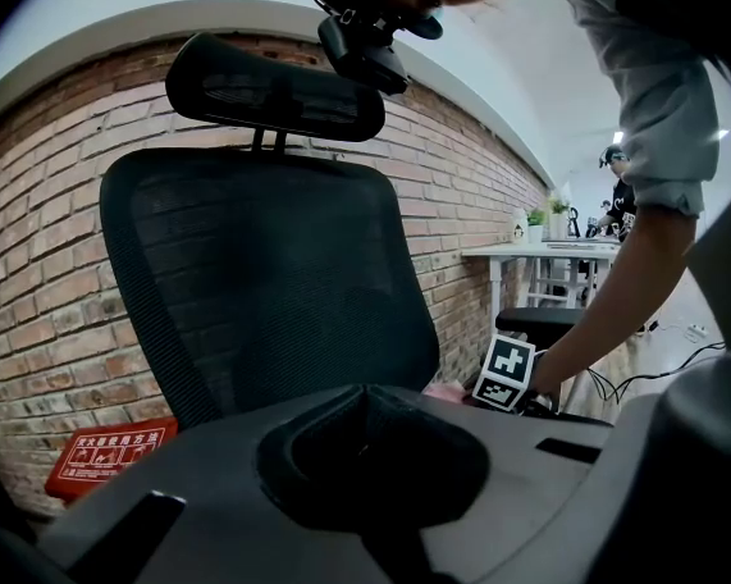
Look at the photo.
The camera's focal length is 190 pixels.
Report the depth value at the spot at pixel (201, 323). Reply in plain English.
18.9 cm from the camera.
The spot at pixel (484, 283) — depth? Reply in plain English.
Estimated at 97.1 cm.
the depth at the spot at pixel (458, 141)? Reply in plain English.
74.1 cm or so.
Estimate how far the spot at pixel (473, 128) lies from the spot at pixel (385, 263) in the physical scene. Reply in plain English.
Roughly 114.8 cm in a straight line.
